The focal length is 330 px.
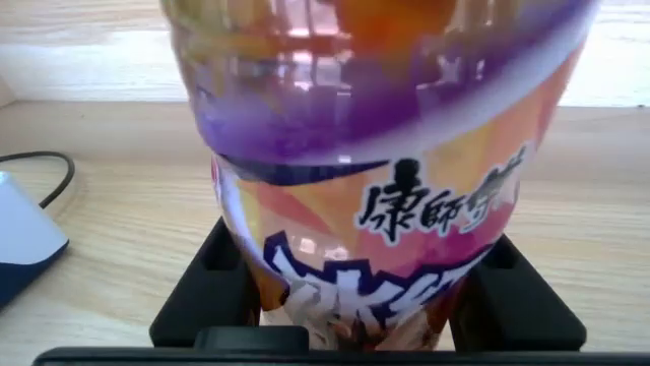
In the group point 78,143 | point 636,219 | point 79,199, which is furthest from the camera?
point 78,143

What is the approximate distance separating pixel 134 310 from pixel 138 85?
0.30 m

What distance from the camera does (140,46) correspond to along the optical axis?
13.49 inches

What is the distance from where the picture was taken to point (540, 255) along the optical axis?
184mm

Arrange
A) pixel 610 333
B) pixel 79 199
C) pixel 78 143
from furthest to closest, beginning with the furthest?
1. pixel 78 143
2. pixel 79 199
3. pixel 610 333

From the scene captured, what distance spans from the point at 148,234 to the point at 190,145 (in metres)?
0.11

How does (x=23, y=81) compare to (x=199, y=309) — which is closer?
(x=199, y=309)

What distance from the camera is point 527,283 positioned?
0.08 m

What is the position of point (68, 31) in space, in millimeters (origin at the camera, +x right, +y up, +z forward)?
(-270, 161, 346)

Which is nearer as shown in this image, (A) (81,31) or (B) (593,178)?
(B) (593,178)

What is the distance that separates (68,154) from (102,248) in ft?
0.53

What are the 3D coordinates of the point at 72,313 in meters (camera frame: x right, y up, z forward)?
(-0.135, -0.070, 0.176)

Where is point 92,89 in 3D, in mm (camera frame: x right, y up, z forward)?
(-279, 113, 395)

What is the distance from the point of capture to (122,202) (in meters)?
0.25

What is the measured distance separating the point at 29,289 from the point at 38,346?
4.8cm

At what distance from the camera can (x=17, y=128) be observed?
14.55 inches

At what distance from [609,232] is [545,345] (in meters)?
0.17

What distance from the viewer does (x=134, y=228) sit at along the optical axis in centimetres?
22.2

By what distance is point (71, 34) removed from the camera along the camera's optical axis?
0.35 metres

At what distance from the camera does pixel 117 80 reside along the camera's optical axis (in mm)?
380

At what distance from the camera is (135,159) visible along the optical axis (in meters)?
0.29

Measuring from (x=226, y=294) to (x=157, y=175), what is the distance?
0.23 metres

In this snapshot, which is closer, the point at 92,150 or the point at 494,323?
the point at 494,323
